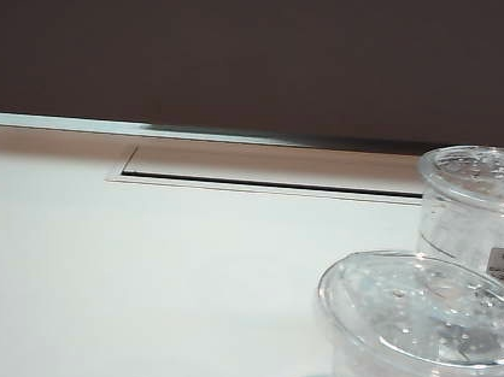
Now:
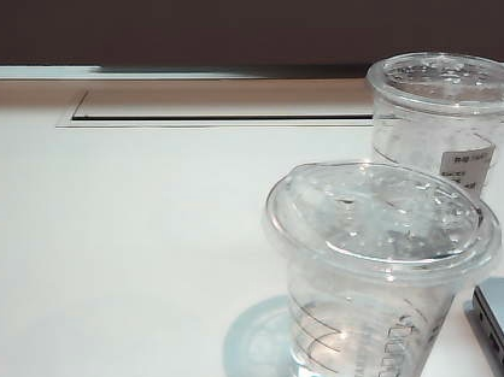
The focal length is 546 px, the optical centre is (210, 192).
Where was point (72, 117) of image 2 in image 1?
[122, 172]
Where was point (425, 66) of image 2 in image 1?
[475, 160]
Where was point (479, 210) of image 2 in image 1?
out of view
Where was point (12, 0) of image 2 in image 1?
[77, 58]
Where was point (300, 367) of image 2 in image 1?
out of view
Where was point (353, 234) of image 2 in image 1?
[406, 330]
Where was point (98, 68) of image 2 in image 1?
[149, 125]
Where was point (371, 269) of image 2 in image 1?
[421, 368]
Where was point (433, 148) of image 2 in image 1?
[481, 242]
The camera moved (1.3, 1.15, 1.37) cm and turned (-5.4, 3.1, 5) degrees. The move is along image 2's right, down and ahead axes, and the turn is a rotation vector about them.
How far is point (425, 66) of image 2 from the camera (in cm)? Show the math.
In image 1: (475, 160)
Lens distortion: small
Without the rotation = (475, 160) rotated by (5.4, -3.1, -5) degrees = (436, 88)
Shift in y = 88 - 66 = 22 px
Pixels from centre = 88 - 192 = -104 px
Depth = (focal length * move down - pixels from centre * move ahead) / shift = (546 * 1.15 - (-104) * 1.37) / 22 = (627.9 - (-142.48)) / 22 = 770.38 / 22 = 35.0 cm
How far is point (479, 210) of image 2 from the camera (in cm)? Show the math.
In image 1: out of view, so can't triangulate
Estimated depth ≈ 22.7 cm
